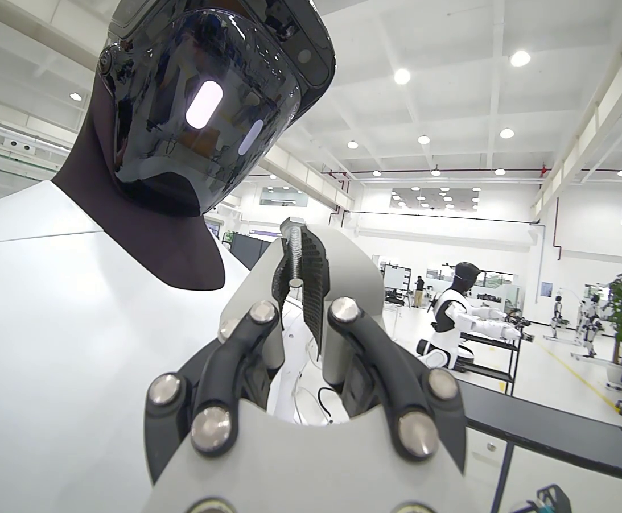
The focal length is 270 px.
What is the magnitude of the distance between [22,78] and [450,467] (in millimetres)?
6656

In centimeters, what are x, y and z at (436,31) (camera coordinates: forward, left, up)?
(346.8, -169.7, 309.2)

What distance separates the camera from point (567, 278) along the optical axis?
5.707m

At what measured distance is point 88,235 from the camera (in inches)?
7.54

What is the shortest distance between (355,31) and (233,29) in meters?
4.801

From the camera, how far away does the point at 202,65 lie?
0.186m

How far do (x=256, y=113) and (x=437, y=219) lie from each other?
7.513 m

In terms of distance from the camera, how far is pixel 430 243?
22.784ft

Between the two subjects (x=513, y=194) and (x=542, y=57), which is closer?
(x=542, y=57)

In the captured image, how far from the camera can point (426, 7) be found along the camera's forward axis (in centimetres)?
319.0

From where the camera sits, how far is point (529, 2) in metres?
2.770

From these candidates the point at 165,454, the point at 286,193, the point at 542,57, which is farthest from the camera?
the point at 286,193

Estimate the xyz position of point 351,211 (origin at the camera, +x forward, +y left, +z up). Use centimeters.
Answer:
(754.7, -101.9, 123.0)

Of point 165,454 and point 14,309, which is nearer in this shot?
point 165,454

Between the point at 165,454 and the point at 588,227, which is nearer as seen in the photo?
the point at 165,454

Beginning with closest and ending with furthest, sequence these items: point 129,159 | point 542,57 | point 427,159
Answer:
point 129,159 → point 542,57 → point 427,159

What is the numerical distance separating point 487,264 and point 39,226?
25.806 feet

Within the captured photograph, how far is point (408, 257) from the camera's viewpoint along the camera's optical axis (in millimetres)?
7028

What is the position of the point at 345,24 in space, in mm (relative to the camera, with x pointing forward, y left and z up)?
(3700, -458, 3344)

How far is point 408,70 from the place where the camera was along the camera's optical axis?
4.186 meters

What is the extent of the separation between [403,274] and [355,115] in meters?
3.642

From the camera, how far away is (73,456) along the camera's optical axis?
5.37 inches

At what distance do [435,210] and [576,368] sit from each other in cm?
433.3
